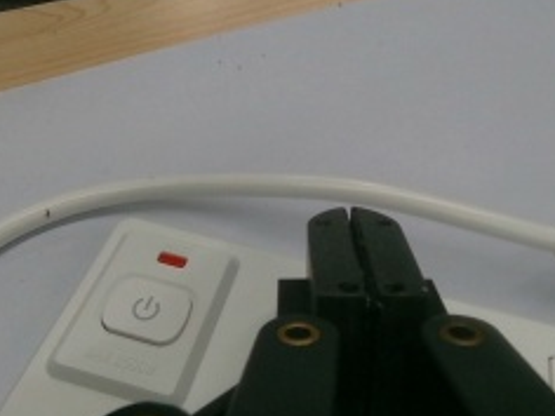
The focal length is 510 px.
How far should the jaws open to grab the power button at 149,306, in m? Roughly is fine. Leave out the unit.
0.02
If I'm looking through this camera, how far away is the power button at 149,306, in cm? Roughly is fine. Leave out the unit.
11
